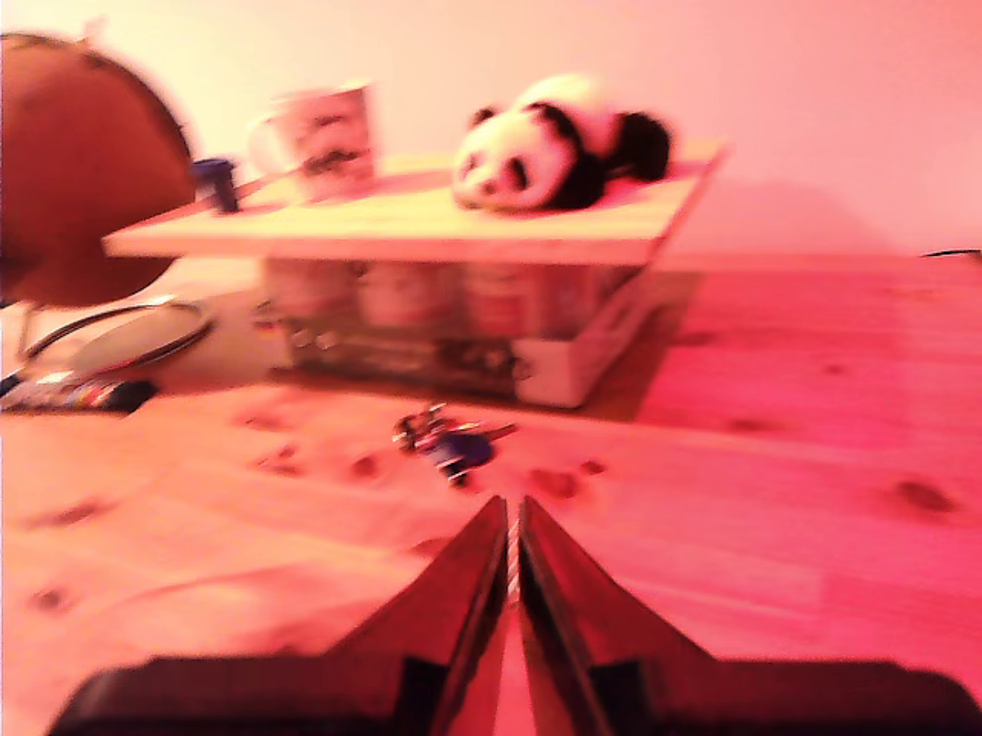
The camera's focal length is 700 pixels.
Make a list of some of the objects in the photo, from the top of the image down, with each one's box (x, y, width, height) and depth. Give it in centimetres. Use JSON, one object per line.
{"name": "panda plush toy", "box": [451, 74, 220, 138], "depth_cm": 48.2}
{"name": "white mug", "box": [247, 83, 127, 118], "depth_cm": 58.6}
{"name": "wooden board", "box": [106, 141, 617, 124], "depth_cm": 53.1}
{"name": "small blue object", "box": [192, 158, 47, 55], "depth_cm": 58.7}
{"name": "white can", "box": [262, 259, 92, 57], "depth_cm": 59.9}
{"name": "white can", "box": [358, 262, 101, 65], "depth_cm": 55.2}
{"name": "white can", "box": [465, 262, 78, 75], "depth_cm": 50.3}
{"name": "cardboard box", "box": [278, 270, 373, 138], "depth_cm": 51.9}
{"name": "bunch of keys", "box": [393, 403, 124, 85], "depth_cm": 48.8}
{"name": "small blue object", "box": [442, 432, 54, 37], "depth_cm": 48.3}

